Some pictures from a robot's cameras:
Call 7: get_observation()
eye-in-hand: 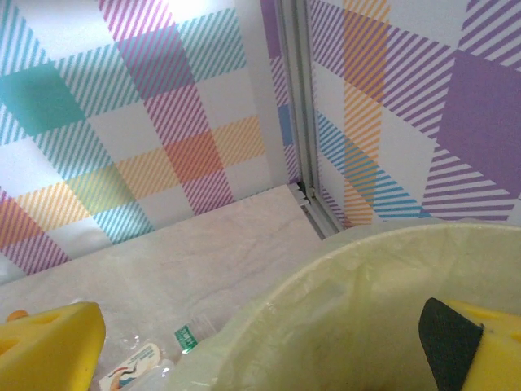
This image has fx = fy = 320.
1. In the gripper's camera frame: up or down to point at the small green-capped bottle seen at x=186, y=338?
down
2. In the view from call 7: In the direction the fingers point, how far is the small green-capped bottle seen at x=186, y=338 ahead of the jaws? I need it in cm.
22.7 centimeters
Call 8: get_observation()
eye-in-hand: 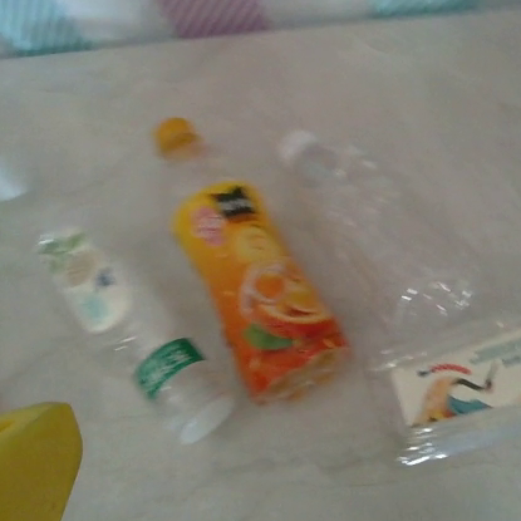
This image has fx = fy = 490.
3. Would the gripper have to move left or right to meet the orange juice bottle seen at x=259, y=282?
left
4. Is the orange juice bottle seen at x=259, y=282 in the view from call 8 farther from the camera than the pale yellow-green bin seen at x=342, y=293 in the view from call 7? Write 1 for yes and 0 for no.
1
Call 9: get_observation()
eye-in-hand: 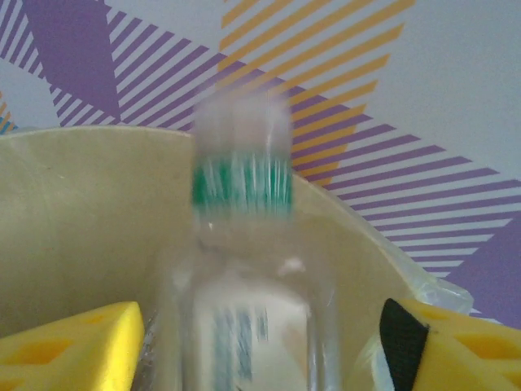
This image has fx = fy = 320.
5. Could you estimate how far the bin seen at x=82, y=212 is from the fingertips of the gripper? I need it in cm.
16.1 centimeters
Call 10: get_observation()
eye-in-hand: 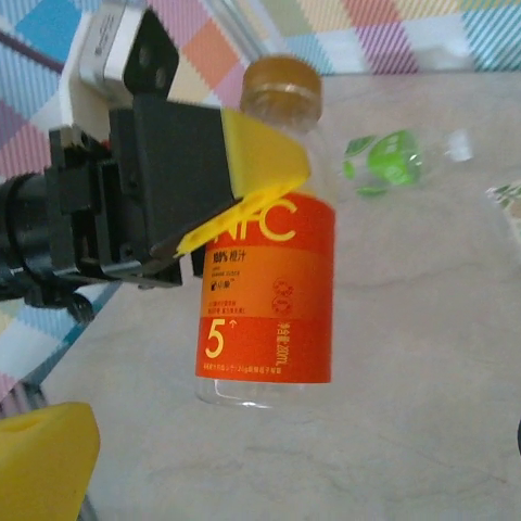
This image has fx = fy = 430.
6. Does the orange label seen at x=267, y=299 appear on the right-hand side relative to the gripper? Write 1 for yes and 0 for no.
0
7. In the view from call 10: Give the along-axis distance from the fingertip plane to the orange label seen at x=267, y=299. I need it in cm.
7.2 centimeters
